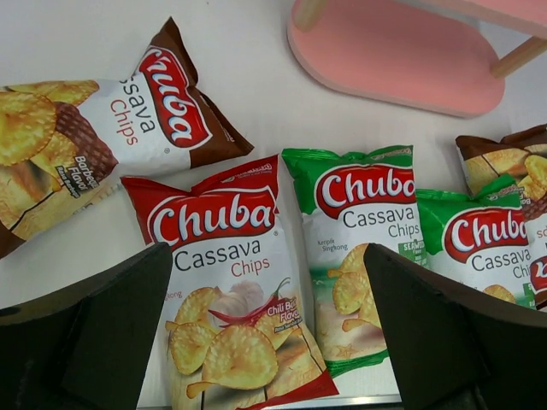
Q1. farther from camera: point (x=74, y=103) or point (x=347, y=225)?
A1. point (x=347, y=225)

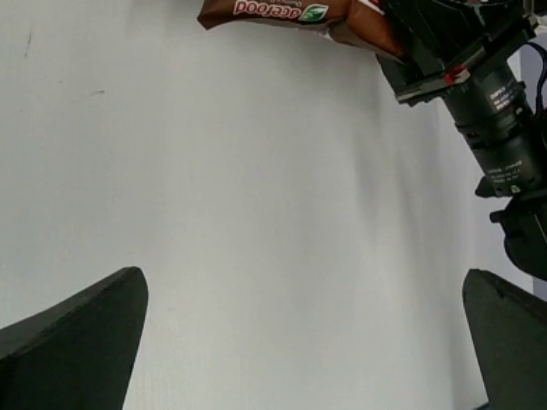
Q2. farther from camera: point (x=507, y=214) or point (x=151, y=155)?
A2. point (x=507, y=214)

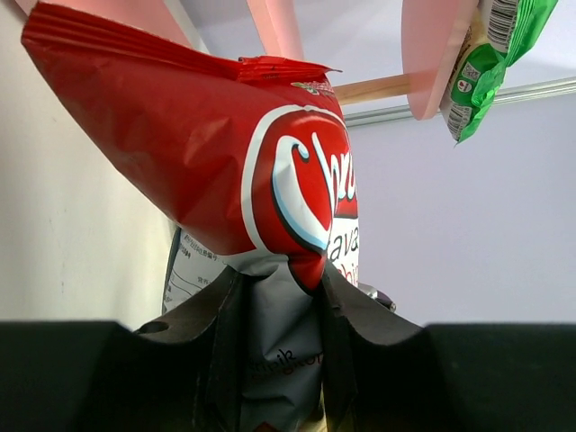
Q3. farther from camera: point (x=252, y=130) or point (x=340, y=268)?
A3. point (x=340, y=268)

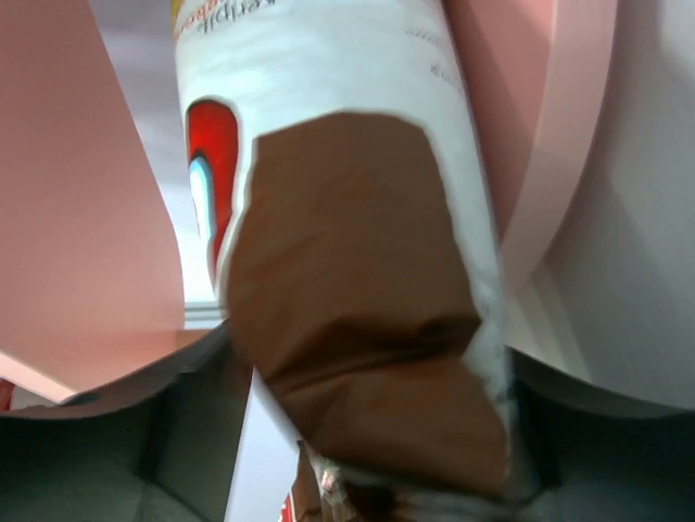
Q4. farther from camera: point (x=431, y=141) or point (x=590, y=485)?
A4. point (x=431, y=141)

